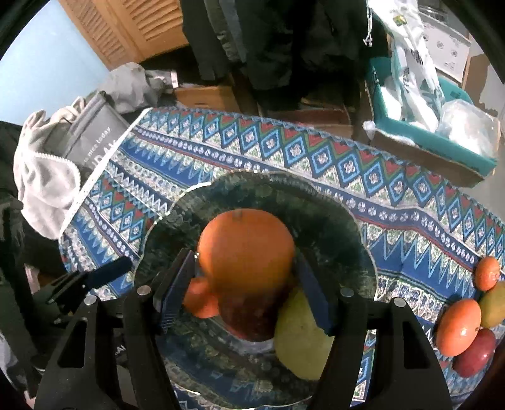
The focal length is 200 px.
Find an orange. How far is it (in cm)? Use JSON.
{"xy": [246, 248], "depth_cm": 9.1}
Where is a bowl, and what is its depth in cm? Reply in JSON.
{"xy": [190, 348], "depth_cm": 17.6}
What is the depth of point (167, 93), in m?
0.718
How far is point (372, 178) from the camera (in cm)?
19.6
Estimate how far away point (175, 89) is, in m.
0.733
